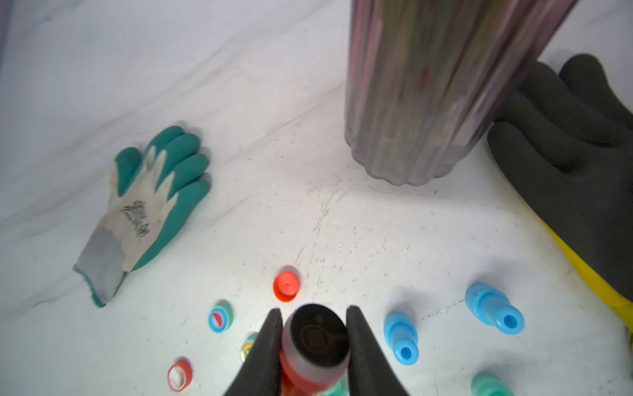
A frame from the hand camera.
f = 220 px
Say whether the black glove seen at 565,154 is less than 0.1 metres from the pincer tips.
no

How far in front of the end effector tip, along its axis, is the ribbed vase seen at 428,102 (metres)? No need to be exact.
roughly 0.03 metres

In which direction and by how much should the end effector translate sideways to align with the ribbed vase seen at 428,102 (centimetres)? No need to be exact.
right: 5 centimetres

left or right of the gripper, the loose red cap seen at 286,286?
left

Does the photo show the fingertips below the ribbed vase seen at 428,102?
yes

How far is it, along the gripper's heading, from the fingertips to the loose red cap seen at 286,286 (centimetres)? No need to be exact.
roughly 10 centimetres

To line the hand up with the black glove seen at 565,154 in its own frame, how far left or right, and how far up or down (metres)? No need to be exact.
right: 0.18 metres, up: 0.04 metres

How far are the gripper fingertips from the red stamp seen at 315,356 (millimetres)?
roughly 24 millimetres

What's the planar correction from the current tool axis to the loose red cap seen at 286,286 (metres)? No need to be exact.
left: 0.03 metres, down: 0.09 metres

